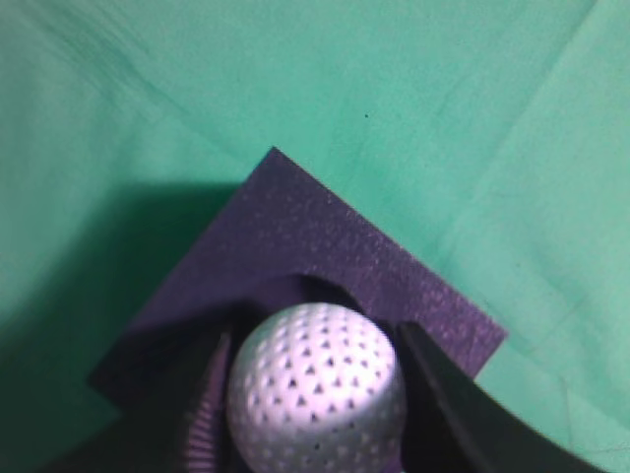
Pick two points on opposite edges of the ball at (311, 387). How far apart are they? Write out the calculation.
Physical size: about 3.3 cm
Edges: (227, 387), (404, 387)
Size in pixels = 404 - 227 = 177 px
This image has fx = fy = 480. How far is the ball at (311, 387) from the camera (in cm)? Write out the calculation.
Depth = focal length * physical size / size in pixels = 480 * 3.3 / 177 = 8.9 cm
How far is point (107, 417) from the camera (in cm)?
20.8
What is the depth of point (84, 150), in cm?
21.8
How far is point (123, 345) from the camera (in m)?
0.13
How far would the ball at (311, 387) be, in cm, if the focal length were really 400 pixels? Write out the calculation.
Depth = focal length * physical size / size in pixels = 400 * 3.3 / 177 = 7.5 cm
